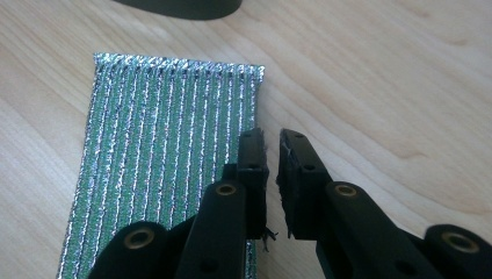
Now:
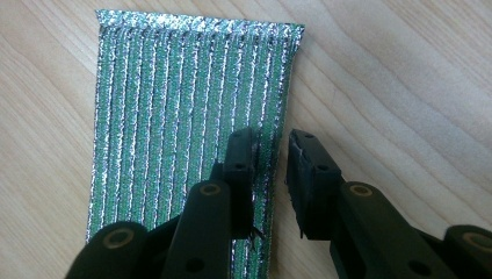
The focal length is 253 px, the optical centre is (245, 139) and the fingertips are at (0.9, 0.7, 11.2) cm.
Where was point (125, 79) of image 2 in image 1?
[119, 103]
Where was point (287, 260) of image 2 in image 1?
[266, 266]
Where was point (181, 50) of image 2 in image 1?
[171, 82]
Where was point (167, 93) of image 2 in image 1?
[158, 114]
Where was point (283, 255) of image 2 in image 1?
[262, 261]
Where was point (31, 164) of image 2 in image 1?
out of view
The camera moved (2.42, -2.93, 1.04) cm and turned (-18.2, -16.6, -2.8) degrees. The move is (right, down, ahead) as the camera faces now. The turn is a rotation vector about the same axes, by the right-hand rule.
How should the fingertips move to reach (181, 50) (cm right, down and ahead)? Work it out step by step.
Match in image 1: (171, 82)
Lens distortion: small
Without the rotation = (171, 82) rotated by (18.2, 16.6, 2.8) degrees = (247, -10)
Parallax in x = 247 − 181 = 66 px
Pixels from centre = 247 − 245 = 2 px
Depth = (focal length × move right − pixels from centre × move ahead) ÷ parallax = (253 × 2.42 − 2 × 1.04) ÷ 66 = (612.26 − 2.08) ÷ 66 = 610.18 ÷ 66 = 9.2 cm
Right of the camera = (x − centre x) × depth ÷ focal length = (181 − 245) × 9.2 ÷ 253 = -2.3 cm
Down from the camera = (y − centre y) × depth ÷ focal length = (50 − 139) × 9.2 ÷ 253 = -3.2 cm
From the fingertips = (right, down, depth) − fingertips = (-2.3, -3.2, 9.2) − (0.9, 0.7, 11.2) = (-3.2, -3.9, -2.0) cm
Is that point where the fingertips would close? no
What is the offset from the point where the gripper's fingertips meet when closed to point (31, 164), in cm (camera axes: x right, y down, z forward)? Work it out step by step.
Match in image 1: out of view, so can't triangulate
Depth ≈ 14.3 cm
Right of the camera = (x − centre x) × depth ÷ focal length = (31 − 245) × 14.3 ÷ 253 = -12.1 cm
Down from the camera = (y − centre y) × depth ÷ focal length = (164 − 139) × 14.3 ÷ 253 = 1.4 cm
From the fingertips = (right, down, depth) − fingertips = (-12.1, 1.4, 14.3) − (0.9, 0.7, 11.2) = (-13.0, 0.7, 3.1) cm
Is that point where the fingertips would close? no
